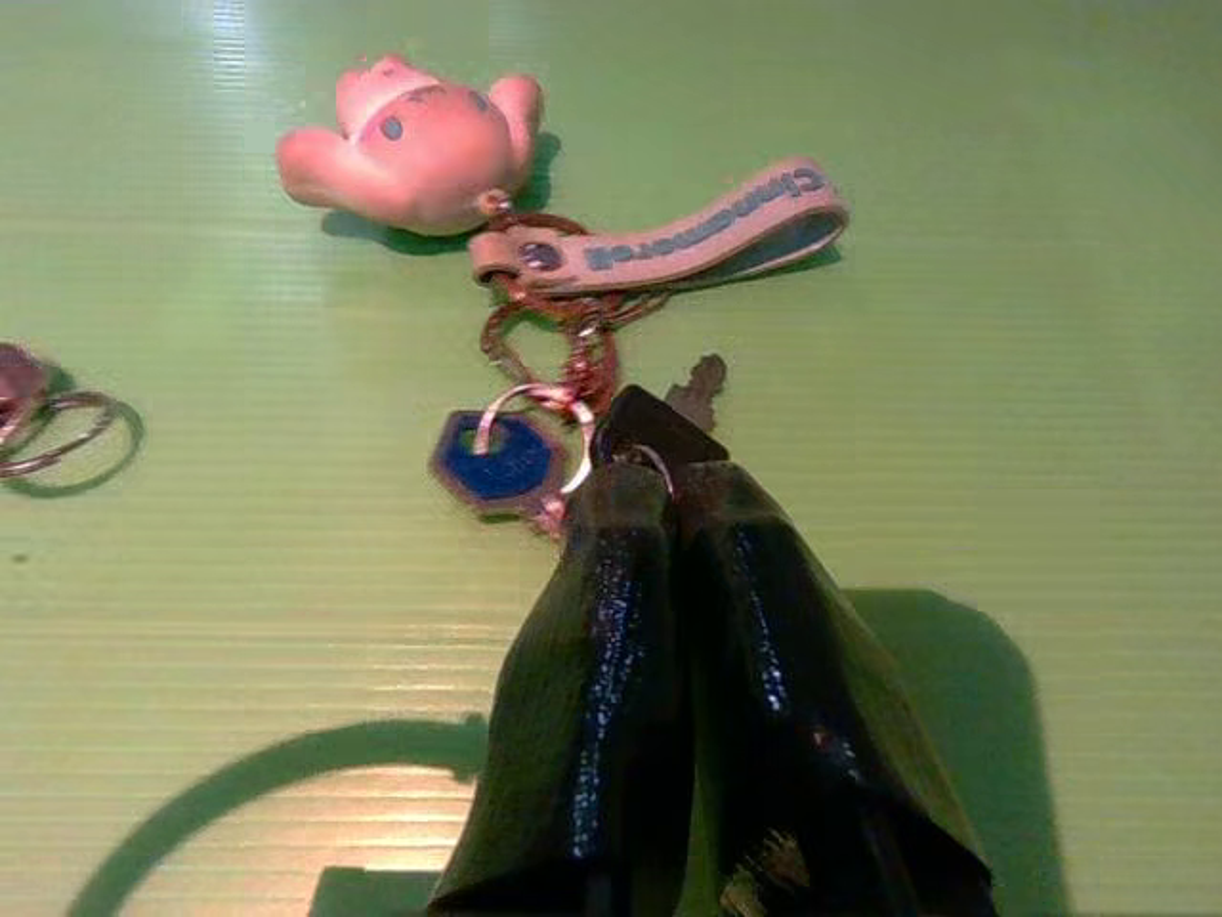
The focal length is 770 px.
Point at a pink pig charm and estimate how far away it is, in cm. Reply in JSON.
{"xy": [411, 151], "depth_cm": 13.9}
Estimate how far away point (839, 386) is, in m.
0.140
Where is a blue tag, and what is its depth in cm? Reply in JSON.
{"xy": [493, 461], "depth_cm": 12.5}
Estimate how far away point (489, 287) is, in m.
0.147
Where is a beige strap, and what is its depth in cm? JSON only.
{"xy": [688, 228], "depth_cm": 14.8}
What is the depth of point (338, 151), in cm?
14.2
